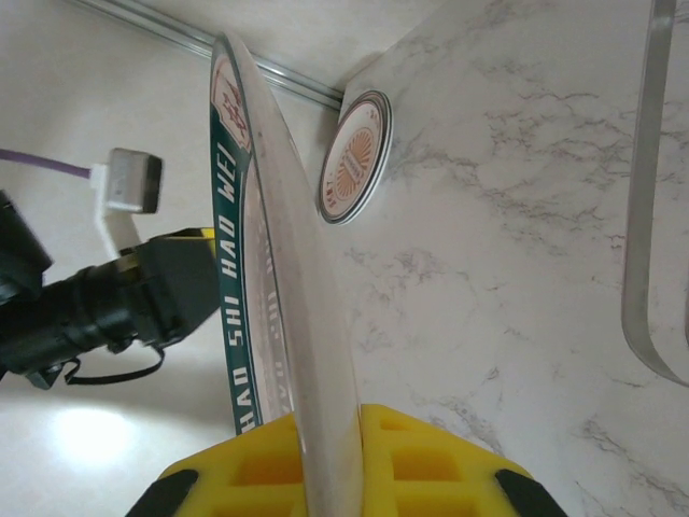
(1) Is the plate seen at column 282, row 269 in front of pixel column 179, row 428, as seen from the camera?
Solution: Yes
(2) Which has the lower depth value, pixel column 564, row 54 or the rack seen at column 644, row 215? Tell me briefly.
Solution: Looks like the rack seen at column 644, row 215.
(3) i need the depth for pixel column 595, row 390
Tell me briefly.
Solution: I'd estimate 0.266 metres.
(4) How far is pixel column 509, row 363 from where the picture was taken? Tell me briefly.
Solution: I'd estimate 0.329 metres.
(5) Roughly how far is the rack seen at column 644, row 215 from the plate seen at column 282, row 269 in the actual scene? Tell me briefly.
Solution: My estimate is 0.279 metres.
